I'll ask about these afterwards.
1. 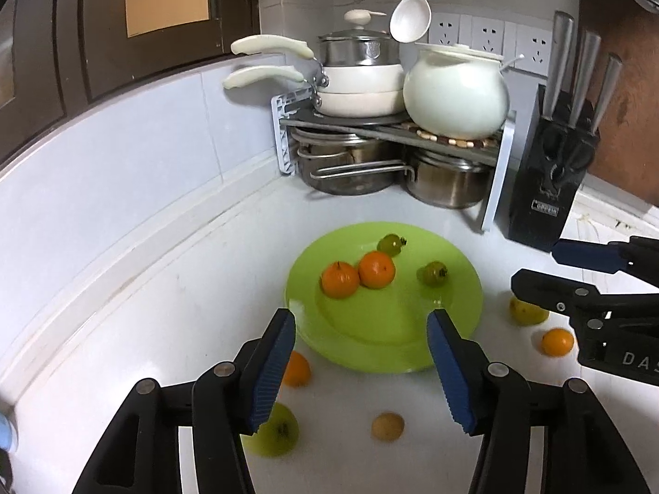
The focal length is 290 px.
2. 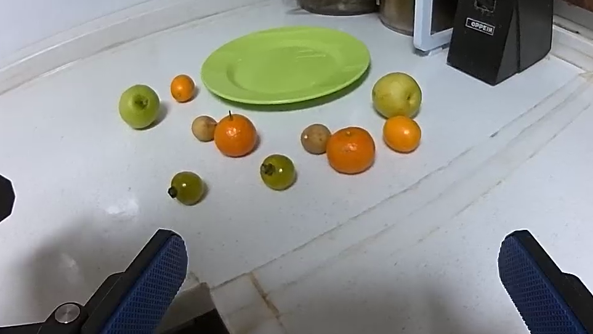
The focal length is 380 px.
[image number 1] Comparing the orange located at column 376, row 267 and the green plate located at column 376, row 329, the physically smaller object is the orange.
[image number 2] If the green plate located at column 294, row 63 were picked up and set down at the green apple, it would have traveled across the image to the right.
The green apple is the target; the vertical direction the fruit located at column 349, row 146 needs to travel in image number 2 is up.
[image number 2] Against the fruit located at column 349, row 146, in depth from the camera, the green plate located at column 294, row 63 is farther.
